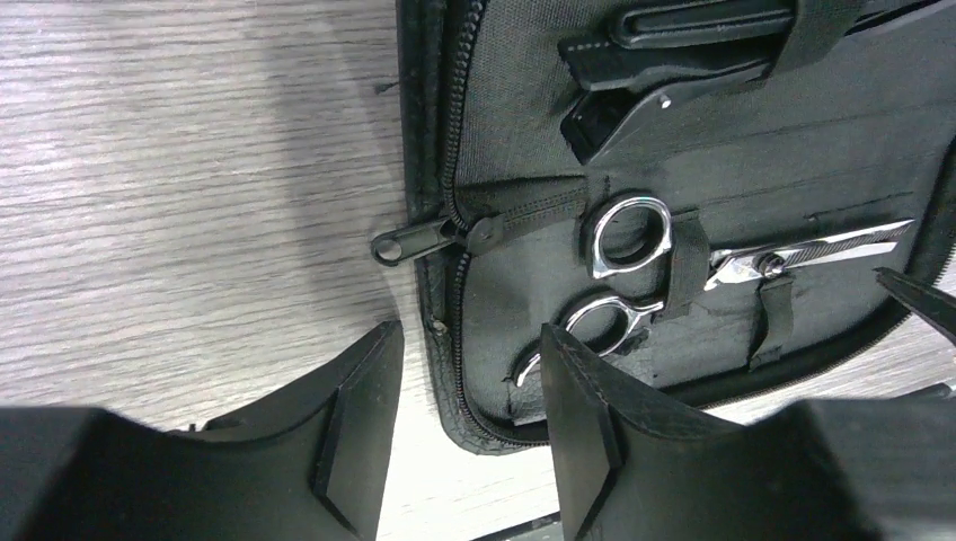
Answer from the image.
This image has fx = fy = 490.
Relative to the jaws, the side-to-side position of the strap @ (775, 290) is 12 centimetres right.
Relative to the jaws, the side-to-side position of the scissors @ (751, 264) is 10 centimetres right.
The side-to-side move that centers the gripper on the black case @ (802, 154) is 11 centimetres right.
The remaining forward travel before the fingers are even with the scissors @ (751, 264) is 3 centimetres.
For the fingertips to be even with the black case, the arm must advance 5 centimetres.
The camera is separated from the strap @ (775, 290) by 18 centimetres.
